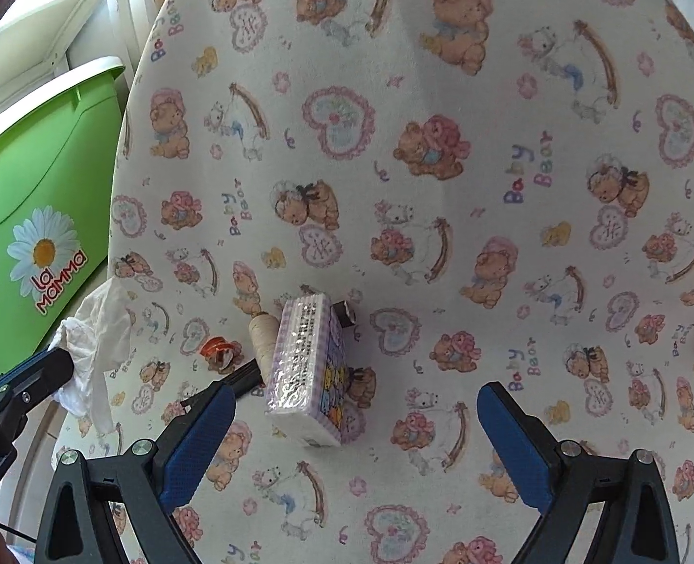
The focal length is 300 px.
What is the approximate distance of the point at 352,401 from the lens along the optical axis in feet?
0.564

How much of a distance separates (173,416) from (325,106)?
0.721 feet

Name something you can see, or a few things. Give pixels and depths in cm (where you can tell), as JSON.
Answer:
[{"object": "thread spool", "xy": [264, 335]}, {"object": "lilac checked tissue pack", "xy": [308, 374], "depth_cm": 13.1}]

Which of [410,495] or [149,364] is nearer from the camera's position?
[410,495]

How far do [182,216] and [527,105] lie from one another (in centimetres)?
21.1

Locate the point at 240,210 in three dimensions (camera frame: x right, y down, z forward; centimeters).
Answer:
(-6.6, -4.4, 17.5)

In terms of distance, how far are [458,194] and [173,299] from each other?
0.241 metres

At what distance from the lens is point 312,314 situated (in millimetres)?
159

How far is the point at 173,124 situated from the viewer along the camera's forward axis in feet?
0.465

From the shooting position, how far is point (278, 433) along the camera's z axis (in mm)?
162

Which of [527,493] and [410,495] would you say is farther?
[410,495]

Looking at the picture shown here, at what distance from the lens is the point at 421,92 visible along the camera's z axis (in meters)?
0.104

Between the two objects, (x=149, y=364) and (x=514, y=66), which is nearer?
(x=514, y=66)

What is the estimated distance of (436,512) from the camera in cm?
11.5

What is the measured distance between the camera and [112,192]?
0.525ft

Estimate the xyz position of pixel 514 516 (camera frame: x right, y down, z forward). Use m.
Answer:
(0.086, 0.119, 0.101)

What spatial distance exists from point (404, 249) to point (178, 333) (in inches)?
8.22

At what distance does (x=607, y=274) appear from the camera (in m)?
0.130
